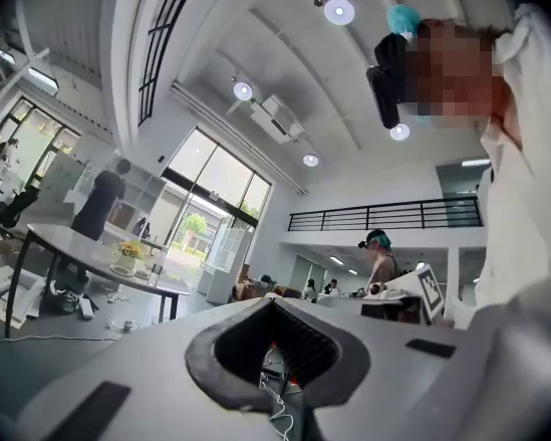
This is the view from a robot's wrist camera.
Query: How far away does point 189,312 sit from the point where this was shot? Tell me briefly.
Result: I'd estimate 2.03 meters.
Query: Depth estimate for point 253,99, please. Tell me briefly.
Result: 3.62 meters or so.
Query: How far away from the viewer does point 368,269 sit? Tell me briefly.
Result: 5.64 meters or so.
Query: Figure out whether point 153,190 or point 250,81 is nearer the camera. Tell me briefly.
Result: That would be point 153,190.
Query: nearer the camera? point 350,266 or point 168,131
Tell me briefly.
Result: Point 168,131 is nearer.
